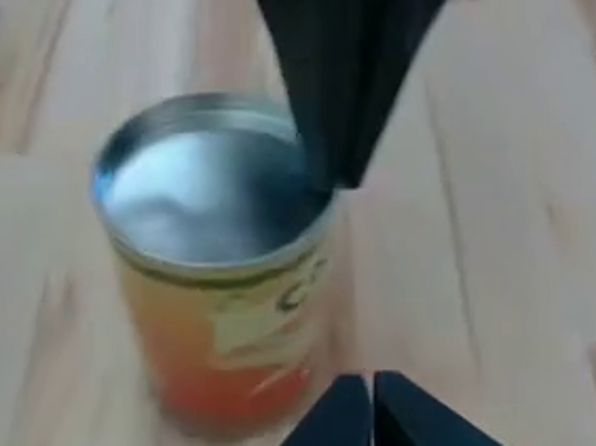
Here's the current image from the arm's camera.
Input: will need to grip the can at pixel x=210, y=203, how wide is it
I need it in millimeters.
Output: 60 mm.
